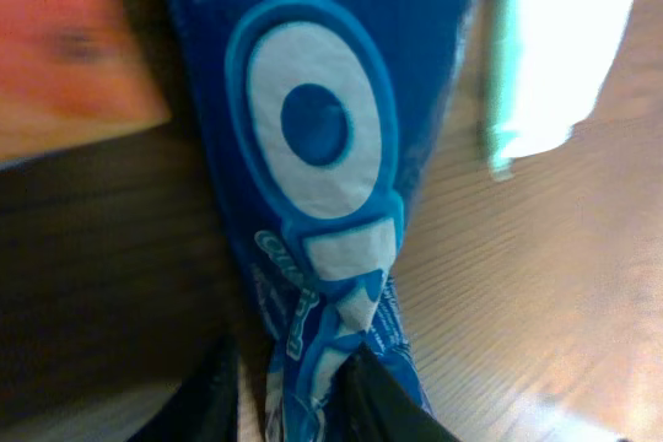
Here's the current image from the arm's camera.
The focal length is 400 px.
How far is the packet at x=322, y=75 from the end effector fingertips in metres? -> 0.066m
